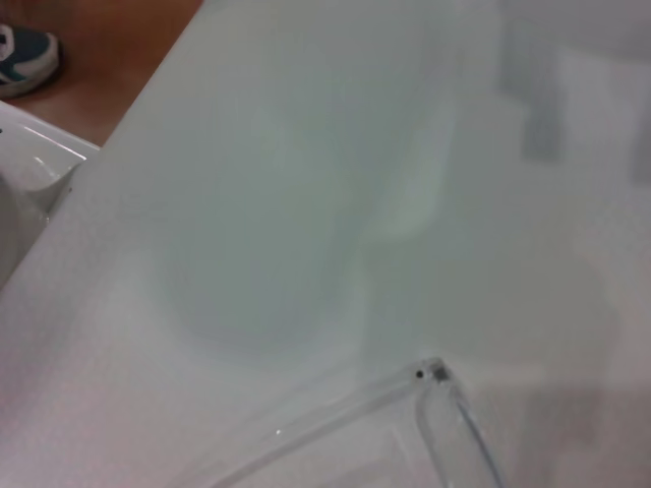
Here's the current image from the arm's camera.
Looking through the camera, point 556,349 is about 25.1 cm away.
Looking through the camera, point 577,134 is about 28.2 cm away.
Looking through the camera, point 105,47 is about 75.6 cm away.
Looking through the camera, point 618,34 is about 29.8 cm away.
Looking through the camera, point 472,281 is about 25.7 cm away.
